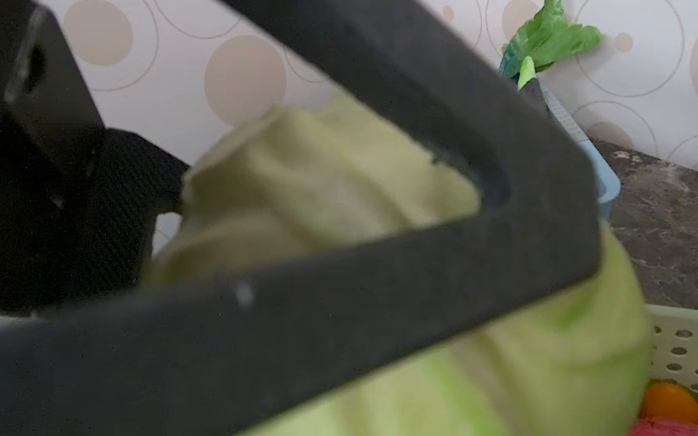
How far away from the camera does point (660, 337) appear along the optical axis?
23.9 centimetres

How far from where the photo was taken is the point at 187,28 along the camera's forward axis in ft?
1.648

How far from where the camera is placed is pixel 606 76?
0.429 m

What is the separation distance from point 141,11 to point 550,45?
0.405m

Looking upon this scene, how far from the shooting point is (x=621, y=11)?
15.10 inches

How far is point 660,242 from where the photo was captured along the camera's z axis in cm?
35.0

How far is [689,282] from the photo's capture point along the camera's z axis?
320 mm

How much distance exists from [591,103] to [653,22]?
103 mm

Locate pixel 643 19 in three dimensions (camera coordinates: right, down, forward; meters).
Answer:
(0.266, -0.168, 0.373)

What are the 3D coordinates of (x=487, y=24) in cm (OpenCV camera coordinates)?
(16.6, -21.6, 51.2)

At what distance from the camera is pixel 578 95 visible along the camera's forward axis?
466mm

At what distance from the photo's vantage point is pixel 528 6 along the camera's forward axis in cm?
45.8

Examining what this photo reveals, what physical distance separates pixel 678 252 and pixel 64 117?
408mm

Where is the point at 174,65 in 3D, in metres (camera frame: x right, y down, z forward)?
(-0.188, -0.157, 0.510)

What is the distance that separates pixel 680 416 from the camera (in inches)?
9.44
